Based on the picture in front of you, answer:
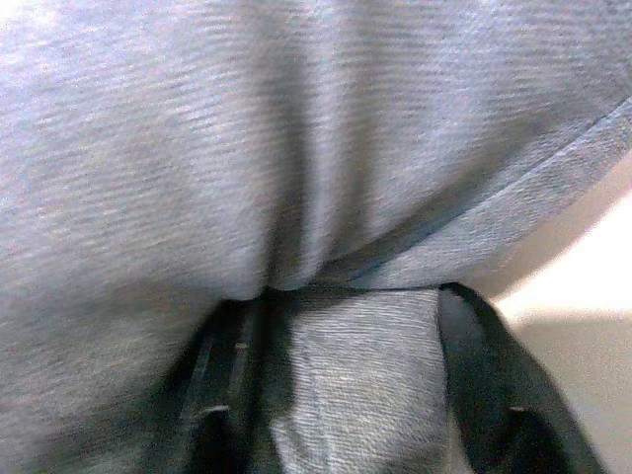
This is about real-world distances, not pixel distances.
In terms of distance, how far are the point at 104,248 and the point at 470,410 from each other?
71 millimetres

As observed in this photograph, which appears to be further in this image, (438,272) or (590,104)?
(438,272)

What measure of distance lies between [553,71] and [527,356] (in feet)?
0.166

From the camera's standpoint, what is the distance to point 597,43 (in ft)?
0.198

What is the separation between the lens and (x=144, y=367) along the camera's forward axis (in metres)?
0.068

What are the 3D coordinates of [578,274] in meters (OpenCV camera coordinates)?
(0.070, 0.011, 0.107)

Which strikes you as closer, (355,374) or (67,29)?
(67,29)

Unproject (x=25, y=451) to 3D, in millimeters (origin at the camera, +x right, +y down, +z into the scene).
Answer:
(-45, 34, 62)

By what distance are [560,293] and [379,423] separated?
63 mm

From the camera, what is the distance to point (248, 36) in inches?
2.07

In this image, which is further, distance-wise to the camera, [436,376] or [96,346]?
[436,376]

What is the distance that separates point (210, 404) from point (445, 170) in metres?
0.055

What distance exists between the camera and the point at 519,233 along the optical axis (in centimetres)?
8.3

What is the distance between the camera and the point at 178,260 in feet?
0.197

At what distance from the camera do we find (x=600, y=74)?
2.49 inches

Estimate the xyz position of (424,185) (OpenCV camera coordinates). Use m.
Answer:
(0.018, -0.008, 0.066)

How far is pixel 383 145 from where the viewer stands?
0.063 metres

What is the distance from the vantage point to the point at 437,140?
63mm

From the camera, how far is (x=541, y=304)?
109 mm

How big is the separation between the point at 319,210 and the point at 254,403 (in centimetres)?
4.0
